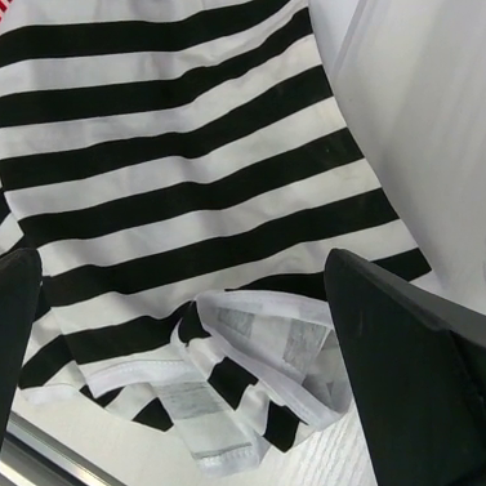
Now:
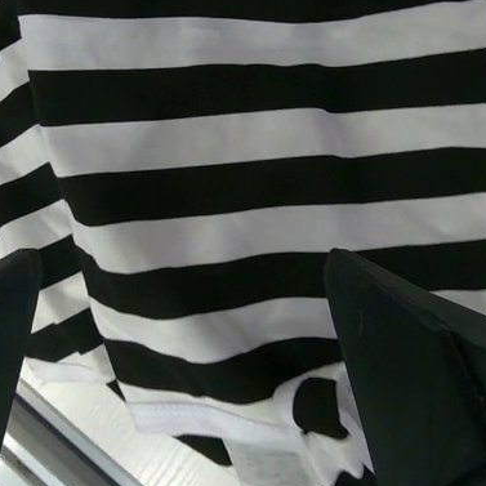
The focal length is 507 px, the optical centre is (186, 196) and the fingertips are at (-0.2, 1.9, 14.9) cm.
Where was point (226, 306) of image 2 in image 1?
[137, 289]
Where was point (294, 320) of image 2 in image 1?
[188, 294]
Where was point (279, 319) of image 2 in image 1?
[177, 295]
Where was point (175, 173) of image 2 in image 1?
[92, 209]
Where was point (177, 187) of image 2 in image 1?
[94, 217]
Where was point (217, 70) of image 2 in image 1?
[110, 144]
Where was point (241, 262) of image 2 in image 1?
[144, 259]
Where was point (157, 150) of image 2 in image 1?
[79, 197]
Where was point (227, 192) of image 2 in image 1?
[127, 216]
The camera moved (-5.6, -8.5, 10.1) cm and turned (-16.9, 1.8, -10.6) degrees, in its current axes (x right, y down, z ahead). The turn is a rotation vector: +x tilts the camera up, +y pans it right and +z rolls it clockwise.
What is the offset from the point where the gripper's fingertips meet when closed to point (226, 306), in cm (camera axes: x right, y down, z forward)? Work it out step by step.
In image 1: (137, 289)
Lens distortion: small
Without the rotation = (137, 289) rotated by (16.9, -1.8, 10.6) degrees = (119, 127)
Shift in y = 127 - 306 = -179 px
Pixels from centre = 127 - 196 = -69 px
Depth = (focal length · move down - pixels from centre · move ahead) / shift = (507 · (-8.5) - (-69) · 10.1) / (-179) = (-4309.5 - (-696.9)) / (-179) = -3612.6 / (-179) = 20.2 cm
Right of the camera = (x - centre x) · depth / focal length = (226 - 186) · 20.2 / 507 = 1.6 cm
Down from the camera = (y - centre y) · depth / focal length = (306 - 196) · 20.2 / 507 = 4.4 cm
From the fingertips = (right, down, depth) - fingertips = (1.6, 4.4, 20.2) - (-0.2, 1.9, 14.9) = (1.8, 2.5, 5.3) cm
If I closed now, would that point be between the fingertips? no
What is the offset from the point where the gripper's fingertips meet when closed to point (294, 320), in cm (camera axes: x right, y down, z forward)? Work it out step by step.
In image 1: (188, 294)
Lens distortion: small
Without the rotation = (188, 294) rotated by (16.9, -1.8, 10.6) degrees = (168, 141)
Shift in y = 141 - 320 = -179 px
Pixels from centre = 141 - 196 = -55 px
Depth = (focal length · move down - pixels from centre · move ahead) / shift = (507 · (-8.5) - (-55) · 10.1) / (-179) = (-4309.5 - (-555.5)) / (-179) = -3754 / (-179) = 21.0 cm
Right of the camera = (x - centre x) · depth / focal length = (294 - 186) · 21.0 / 507 = 4.5 cm
Down from the camera = (y - centre y) · depth / focal length = (320 - 196) · 21.0 / 507 = 5.1 cm
From the fingertips = (right, down, depth) - fingertips = (4.5, 5.1, 21.0) - (-0.2, 1.9, 14.9) = (4.7, 3.2, 6.1) cm
If I closed now, would that point be between the fingertips? no
